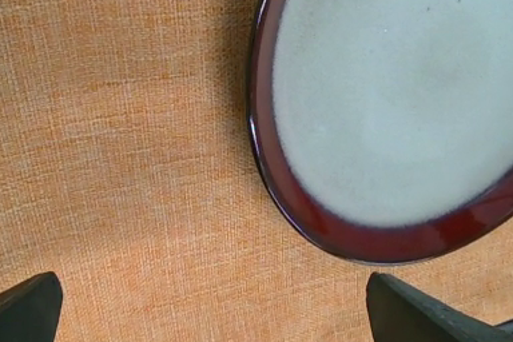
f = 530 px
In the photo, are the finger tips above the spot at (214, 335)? Yes.
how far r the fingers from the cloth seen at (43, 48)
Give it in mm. Approx. 102 mm.
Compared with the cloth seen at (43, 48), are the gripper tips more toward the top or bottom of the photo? Bottom.
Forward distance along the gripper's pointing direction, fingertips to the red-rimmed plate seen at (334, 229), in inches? Approx. 2.8 in.
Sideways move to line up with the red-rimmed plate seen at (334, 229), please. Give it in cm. 5.7 cm right.
